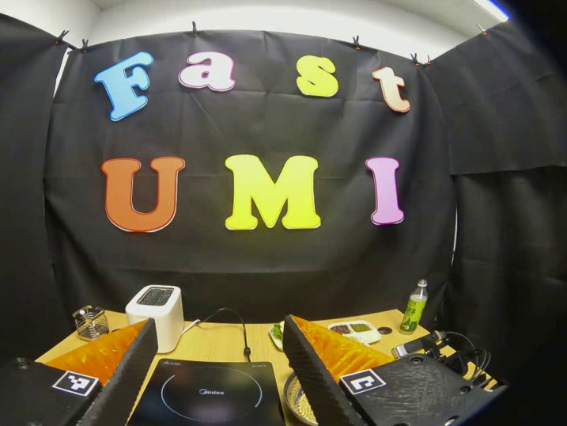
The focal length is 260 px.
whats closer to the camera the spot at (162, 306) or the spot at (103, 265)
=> The spot at (162, 306)
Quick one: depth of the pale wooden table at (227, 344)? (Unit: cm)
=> Approximately 61.4 centimetres
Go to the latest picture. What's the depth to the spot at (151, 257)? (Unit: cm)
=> Approximately 75.0 centimetres
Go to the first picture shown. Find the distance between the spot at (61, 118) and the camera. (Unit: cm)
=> Approximately 65.5 centimetres
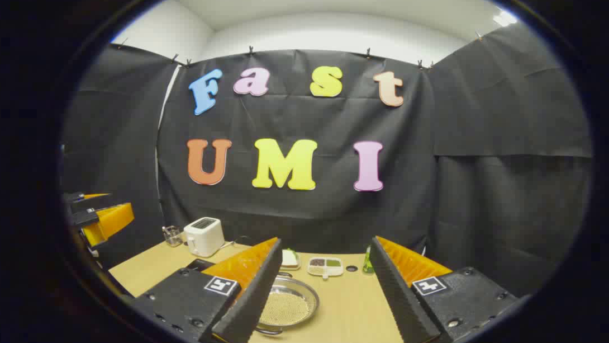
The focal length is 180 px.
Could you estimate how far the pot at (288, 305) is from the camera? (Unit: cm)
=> Approximately 45.7 centimetres
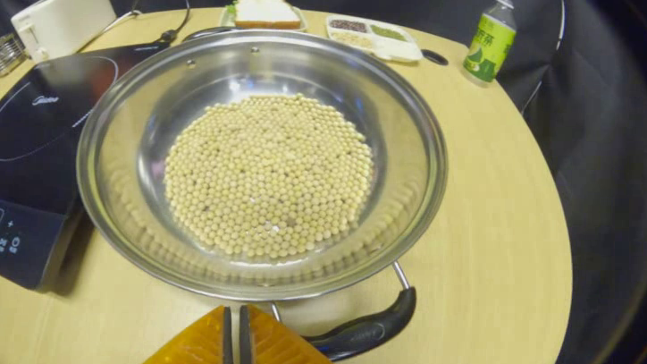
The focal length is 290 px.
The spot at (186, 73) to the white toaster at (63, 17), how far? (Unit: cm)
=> Approximately 38.7 centimetres
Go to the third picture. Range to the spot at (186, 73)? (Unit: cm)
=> Approximately 23.3 centimetres
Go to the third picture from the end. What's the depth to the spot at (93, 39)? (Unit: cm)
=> Approximately 71.9 centimetres
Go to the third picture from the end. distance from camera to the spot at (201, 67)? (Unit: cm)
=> Approximately 82.4 centimetres
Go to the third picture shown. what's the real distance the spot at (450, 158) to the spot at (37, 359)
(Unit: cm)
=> Approximately 47.3 centimetres
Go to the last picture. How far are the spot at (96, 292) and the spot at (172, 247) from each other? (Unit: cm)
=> Approximately 9.4 centimetres
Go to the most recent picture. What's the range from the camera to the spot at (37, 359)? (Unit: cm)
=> Approximately 10.0 centimetres
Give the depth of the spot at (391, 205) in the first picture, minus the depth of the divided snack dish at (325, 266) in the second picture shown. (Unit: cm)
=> 23.7 centimetres
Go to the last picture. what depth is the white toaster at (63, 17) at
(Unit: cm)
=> Approximately 27.3 centimetres
